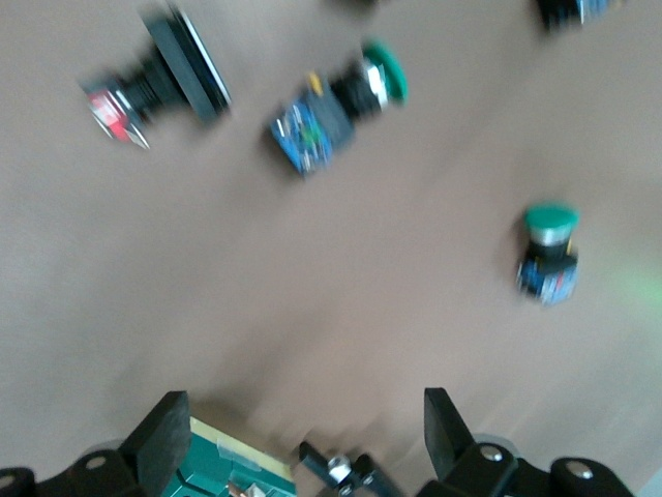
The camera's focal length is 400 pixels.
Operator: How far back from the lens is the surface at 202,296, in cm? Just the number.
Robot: 25.5
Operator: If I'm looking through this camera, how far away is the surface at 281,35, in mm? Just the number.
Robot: 218
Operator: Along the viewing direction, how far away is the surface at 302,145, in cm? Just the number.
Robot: 21.5
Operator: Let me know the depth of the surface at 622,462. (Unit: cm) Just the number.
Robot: 52.0
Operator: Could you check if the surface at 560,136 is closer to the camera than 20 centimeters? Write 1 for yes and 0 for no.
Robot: 0
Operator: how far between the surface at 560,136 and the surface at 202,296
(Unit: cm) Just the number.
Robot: 28.8
